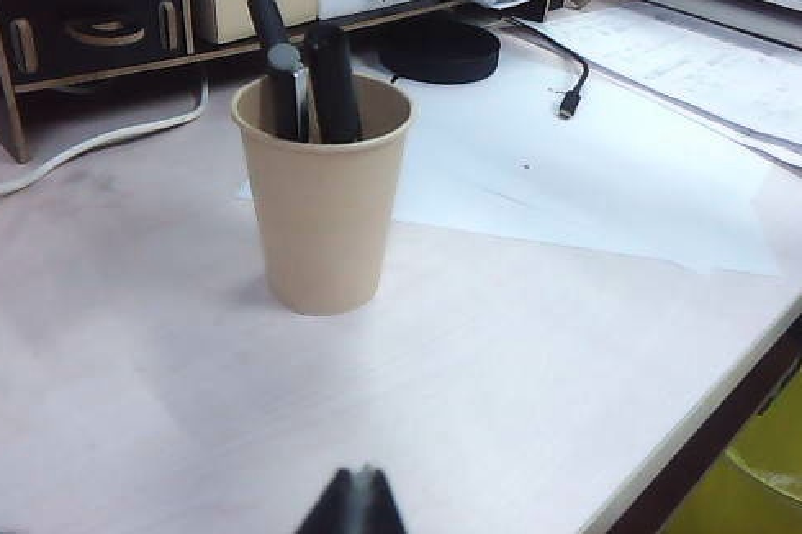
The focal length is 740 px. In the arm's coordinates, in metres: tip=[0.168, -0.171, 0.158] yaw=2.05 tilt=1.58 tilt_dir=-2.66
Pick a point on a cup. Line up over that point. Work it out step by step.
Cup: pixel (323, 197)
Going straight down, the gripper lands: below the picture
Gap right in the picture ~ -0.034 m
Gap up in the picture ~ 0.193 m
Picture right, in the arm's axes = (cos(yaw), sin(yaw)) = (cos(2.05), sin(2.05)) = (-0.461, 0.887)
Picture up, in the arm's axes = (-sin(yaw), cos(yaw)) = (-0.887, -0.461)
Move = gap right * picture right + gap up * picture up = -0.034 * (-0.461, 0.887) + 0.193 * (-0.887, -0.461) = (-0.156, -0.119) m
Goal = tip + move = (0.168, -0.171) + (-0.156, -0.119) = (0.012, -0.290) m
Distance to move = sqrt((-0.156)**2 + (-0.119)**2) = 0.196 m
Lined up before moving (within 0.02 m)? 0.196 >= 0.02, so no
